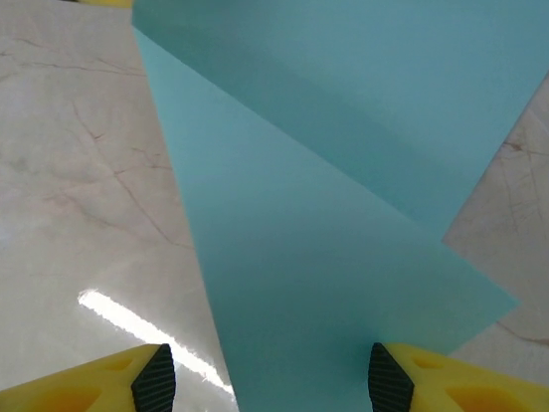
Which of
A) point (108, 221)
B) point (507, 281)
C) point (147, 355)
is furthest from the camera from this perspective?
point (108, 221)

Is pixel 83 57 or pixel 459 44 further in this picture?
pixel 83 57

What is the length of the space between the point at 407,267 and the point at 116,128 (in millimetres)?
103

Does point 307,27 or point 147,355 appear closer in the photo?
point 147,355

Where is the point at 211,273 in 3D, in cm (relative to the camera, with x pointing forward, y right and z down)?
(12.3, -2.0, 2.1)

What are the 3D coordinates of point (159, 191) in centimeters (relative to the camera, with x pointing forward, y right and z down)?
(12.7, -3.8, -0.5)

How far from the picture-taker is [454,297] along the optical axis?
11.0 centimetres

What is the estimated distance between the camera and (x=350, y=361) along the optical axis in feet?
0.372

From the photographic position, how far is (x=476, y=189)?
111 mm

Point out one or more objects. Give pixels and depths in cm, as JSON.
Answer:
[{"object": "sheet", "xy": [349, 175], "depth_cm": 11.7}]

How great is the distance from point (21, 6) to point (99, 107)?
1.97 inches

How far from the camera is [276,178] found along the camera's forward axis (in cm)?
12.1

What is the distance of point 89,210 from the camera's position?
0.132 meters

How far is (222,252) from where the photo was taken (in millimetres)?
122

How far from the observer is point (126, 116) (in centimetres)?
13.0

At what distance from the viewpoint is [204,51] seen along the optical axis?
0.126 metres

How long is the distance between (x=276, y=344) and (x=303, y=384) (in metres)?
0.014

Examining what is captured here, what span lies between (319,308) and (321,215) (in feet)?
0.090
